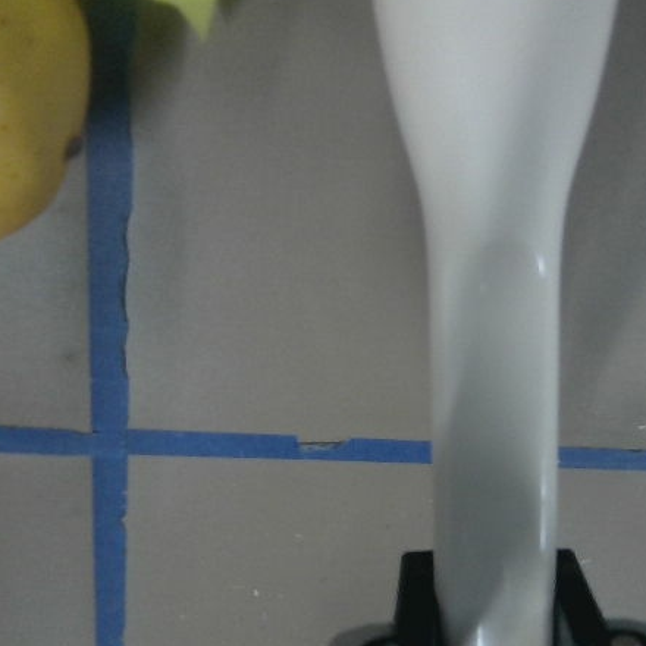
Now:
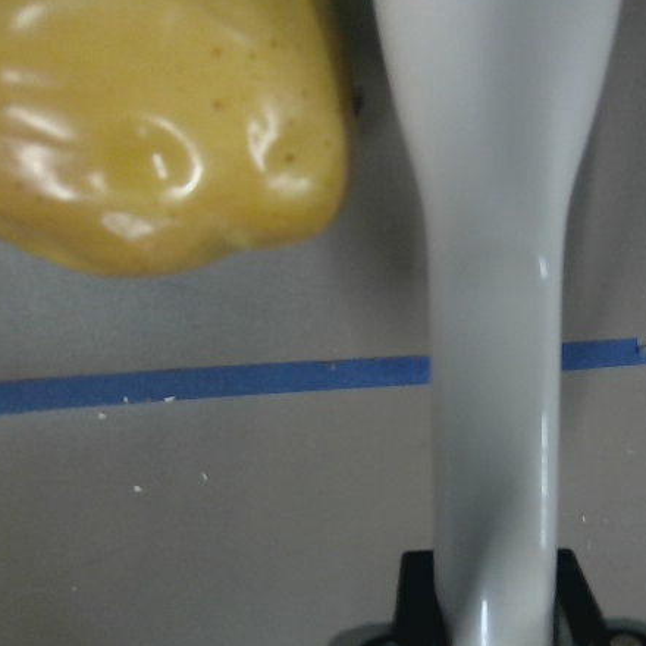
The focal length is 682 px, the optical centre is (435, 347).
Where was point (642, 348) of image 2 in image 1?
[299, 446]
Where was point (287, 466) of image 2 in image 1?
out of view
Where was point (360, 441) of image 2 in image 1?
[2, 501]
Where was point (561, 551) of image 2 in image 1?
on the gripper
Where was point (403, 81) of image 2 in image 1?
moved
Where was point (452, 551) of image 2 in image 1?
moved
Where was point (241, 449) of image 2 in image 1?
out of view
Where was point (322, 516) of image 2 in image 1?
out of view
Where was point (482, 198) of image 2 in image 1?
moved
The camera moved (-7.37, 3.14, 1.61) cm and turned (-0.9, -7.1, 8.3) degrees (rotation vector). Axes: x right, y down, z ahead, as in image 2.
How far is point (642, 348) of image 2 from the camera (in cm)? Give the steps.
In image 1: (299, 446)
Lens distortion: small
Corrected for the turn = (299, 446) rotated by (0.9, 7.1, -8.3) degrees = (400, 446)
Shift in x = 400 - 642 = -242 px
Pixels from centre = 400 - 435 = -35 px
Depth = (focal length * move right - pixels from centre * move ahead) / shift = (682 * (-7.37) - (-35) * 1.61) / (-242) = (-5026.34 - (-56.35)) / (-242) = -4969.99 / (-242) = 20.5 cm
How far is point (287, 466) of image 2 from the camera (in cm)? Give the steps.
In image 1: out of view, so can't triangulate
Estimated depth ≈ 20.3 cm
